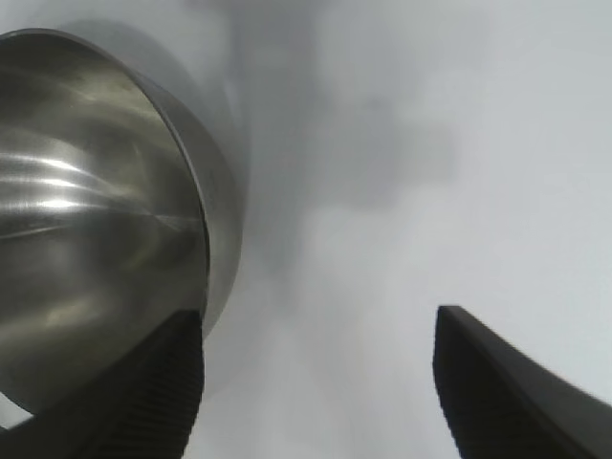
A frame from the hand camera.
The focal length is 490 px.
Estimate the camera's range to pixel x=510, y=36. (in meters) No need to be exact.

roughly 0.26 m

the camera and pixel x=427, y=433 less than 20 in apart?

yes

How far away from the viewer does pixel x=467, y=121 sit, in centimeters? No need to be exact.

roughly 27 cm

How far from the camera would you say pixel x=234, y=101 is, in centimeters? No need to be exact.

roughly 31 cm

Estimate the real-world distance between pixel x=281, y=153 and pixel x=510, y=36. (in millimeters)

roughly 143 mm

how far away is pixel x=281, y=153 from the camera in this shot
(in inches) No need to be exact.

roughly 12 in

